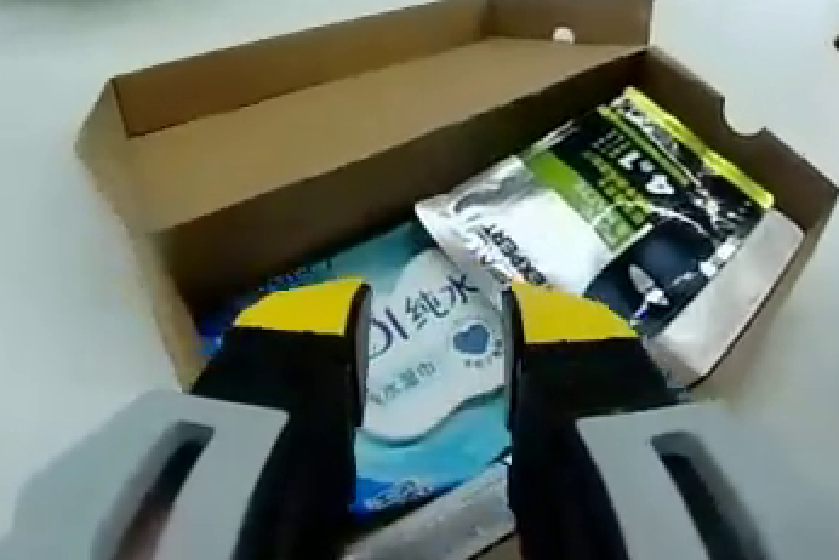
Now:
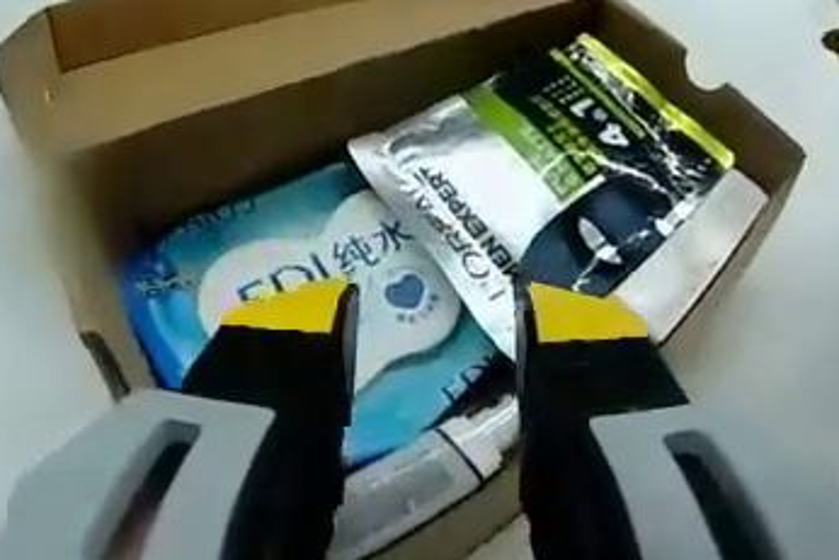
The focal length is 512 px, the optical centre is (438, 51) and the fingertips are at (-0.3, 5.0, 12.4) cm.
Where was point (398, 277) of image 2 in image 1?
[466, 326]
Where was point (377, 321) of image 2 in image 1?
[446, 366]
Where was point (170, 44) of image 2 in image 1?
[233, 110]
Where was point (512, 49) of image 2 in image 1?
[564, 109]
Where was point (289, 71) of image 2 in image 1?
[362, 144]
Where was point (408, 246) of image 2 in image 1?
[474, 298]
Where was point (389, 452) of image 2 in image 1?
[457, 484]
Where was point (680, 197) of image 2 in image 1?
[722, 240]
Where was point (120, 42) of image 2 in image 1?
[184, 109]
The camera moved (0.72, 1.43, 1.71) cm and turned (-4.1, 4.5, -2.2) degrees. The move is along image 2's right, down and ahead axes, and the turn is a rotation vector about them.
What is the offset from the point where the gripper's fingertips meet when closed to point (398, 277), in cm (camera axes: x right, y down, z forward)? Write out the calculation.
Match in image 1: (466, 326)
Lens distortion: too large to triangulate
Estimated depth ≈ 18.5 cm
Right of the camera ≈ -1.6 cm
Down from the camera ≈ 8.8 cm
From the fingertips = (right, down, depth) − fingertips = (-1.6, 8.8, 18.5) − (-0.3, 5.0, 12.4) = (-1.3, 3.8, 6.1) cm
If I closed now, would that point be between the fingertips? no
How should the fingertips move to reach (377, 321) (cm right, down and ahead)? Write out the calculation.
Match in image 1: (446, 366)
Lens distortion: too large to triangulate
Estimated depth ≈ 17.1 cm
Right of the camera ≈ -2.3 cm
Down from the camera ≈ 10.0 cm
From the fingertips = (right, down, depth) − fingertips = (-2.3, 10.0, 17.1) − (-0.3, 5.0, 12.4) = (-2.0, 5.0, 4.7) cm
If I closed now, would that point be between the fingertips? no
